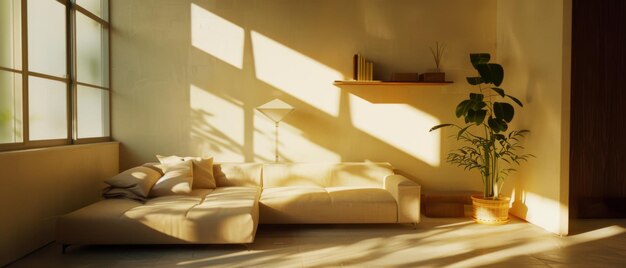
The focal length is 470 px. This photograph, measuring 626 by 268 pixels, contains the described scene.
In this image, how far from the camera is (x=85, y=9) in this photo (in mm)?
5406

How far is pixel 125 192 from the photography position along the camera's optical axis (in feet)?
15.6

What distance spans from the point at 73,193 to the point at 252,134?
223cm

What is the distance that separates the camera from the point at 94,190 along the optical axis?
5.22 m

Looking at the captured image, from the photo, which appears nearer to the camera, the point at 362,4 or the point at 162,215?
the point at 162,215

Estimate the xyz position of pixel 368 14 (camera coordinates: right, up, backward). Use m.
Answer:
(0.74, 1.59, -6.21)

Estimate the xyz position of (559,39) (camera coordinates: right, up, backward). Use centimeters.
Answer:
(256, 98, -483)

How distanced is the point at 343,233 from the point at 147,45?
350cm

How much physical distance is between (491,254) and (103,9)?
17.6 feet

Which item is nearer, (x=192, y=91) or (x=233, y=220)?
(x=233, y=220)

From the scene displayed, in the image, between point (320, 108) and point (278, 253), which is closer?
point (278, 253)

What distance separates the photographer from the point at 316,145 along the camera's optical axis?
20.3 feet

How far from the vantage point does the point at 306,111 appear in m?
6.16

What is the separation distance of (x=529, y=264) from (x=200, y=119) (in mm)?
4163

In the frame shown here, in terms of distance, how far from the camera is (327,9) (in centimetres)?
616

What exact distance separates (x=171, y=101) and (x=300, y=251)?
9.70 ft

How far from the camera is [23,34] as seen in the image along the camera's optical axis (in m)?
4.10

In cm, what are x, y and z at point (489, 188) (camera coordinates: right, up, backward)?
(219, -68, -579)

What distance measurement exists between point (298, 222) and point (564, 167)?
9.30 ft

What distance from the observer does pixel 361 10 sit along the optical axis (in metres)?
6.20

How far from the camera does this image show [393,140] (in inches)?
246
